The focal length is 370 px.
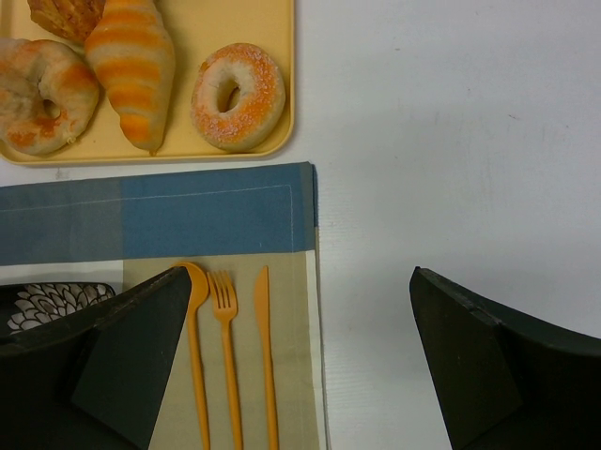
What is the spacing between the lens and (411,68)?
341 mm

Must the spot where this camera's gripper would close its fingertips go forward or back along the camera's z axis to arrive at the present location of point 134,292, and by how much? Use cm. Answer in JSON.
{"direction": "back", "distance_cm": 3.8}

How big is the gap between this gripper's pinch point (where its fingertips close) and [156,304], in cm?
5.5

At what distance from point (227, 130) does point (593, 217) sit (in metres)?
0.323

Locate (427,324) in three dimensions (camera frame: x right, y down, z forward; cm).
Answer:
(4.5, 3.5, 12.8)

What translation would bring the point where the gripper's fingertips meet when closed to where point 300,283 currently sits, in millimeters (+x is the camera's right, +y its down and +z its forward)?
(3, 33, 184)

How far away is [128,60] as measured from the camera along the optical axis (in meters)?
0.313

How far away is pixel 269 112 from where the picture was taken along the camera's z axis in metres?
0.321

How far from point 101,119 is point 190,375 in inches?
10.37

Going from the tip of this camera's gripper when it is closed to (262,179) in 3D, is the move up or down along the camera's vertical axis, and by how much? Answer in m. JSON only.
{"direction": "up", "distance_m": 0.062}

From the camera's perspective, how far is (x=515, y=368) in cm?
7.5

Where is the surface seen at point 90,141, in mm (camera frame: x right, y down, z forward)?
(-206, -82, 366)

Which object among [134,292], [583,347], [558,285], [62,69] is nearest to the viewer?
[583,347]

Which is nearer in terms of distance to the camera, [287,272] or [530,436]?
[530,436]

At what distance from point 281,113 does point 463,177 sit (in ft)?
0.567

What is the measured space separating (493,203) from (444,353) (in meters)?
0.254

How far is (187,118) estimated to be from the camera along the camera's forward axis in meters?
0.357

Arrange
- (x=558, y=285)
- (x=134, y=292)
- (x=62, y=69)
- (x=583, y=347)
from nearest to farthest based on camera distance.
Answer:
(x=583, y=347), (x=134, y=292), (x=558, y=285), (x=62, y=69)

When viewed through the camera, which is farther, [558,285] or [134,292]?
[558,285]

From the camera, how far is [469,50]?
1.107ft

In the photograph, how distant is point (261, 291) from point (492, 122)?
0.258 m

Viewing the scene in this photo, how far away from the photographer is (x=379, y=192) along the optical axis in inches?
13.18

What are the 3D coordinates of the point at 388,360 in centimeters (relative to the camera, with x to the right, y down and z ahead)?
(8.0, 12.0, 32.2)

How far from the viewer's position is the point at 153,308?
4.51 inches

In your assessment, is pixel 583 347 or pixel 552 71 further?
pixel 552 71

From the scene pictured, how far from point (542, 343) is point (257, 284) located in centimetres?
28.2

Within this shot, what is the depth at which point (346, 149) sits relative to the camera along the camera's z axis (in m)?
0.341
